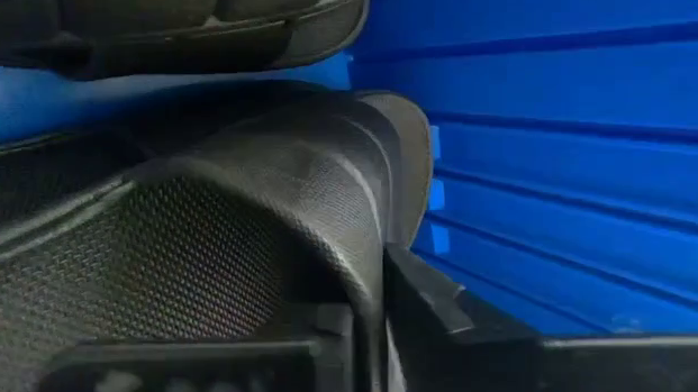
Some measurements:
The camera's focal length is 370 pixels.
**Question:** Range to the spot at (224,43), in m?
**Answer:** The depth is 0.148 m.

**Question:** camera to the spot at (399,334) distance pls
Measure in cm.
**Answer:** Depth: 8.9 cm.

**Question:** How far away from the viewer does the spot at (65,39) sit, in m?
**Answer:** I'd say 0.113 m.

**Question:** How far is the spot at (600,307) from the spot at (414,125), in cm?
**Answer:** Roughly 12.0 cm in a straight line.

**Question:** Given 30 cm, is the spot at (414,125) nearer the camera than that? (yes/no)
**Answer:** Yes.

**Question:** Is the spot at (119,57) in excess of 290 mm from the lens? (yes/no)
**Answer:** No.

